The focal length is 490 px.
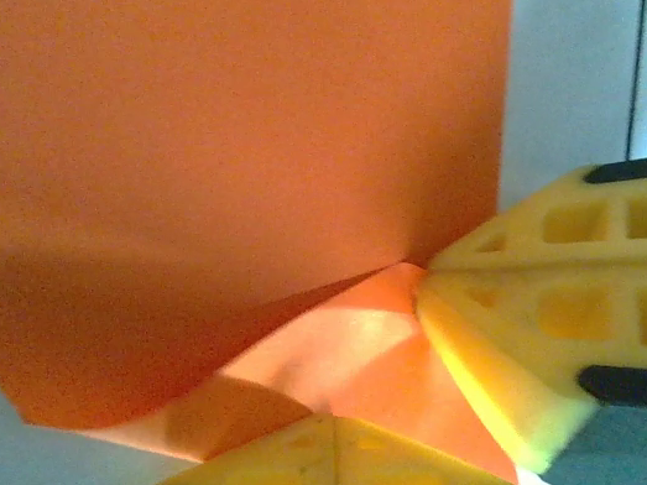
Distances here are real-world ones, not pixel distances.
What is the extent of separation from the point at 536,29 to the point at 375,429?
0.091 meters

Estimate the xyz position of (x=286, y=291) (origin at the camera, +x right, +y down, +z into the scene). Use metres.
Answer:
(-0.006, 0.008, 0.081)

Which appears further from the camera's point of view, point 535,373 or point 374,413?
point 374,413

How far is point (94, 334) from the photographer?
0.063 metres

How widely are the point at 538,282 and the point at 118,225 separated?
0.067m

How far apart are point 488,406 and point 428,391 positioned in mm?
27

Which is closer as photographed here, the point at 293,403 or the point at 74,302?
the point at 74,302

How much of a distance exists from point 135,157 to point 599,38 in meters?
0.122

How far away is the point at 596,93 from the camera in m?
0.133

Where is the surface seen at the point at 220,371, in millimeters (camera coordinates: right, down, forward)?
(-16, 20, 76)

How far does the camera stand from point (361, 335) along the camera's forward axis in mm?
95

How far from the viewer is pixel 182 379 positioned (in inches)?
2.85

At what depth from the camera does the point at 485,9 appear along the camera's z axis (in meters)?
0.095

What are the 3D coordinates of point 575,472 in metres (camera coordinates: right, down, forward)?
(0.043, 0.039, 0.082)

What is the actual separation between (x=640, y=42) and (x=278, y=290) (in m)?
0.133

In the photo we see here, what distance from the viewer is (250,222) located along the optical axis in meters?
0.074

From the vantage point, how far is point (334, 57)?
76mm

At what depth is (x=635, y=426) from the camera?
6.6 centimetres

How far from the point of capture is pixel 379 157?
0.087 metres

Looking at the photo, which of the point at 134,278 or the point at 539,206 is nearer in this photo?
the point at 134,278

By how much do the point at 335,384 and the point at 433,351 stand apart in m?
0.029
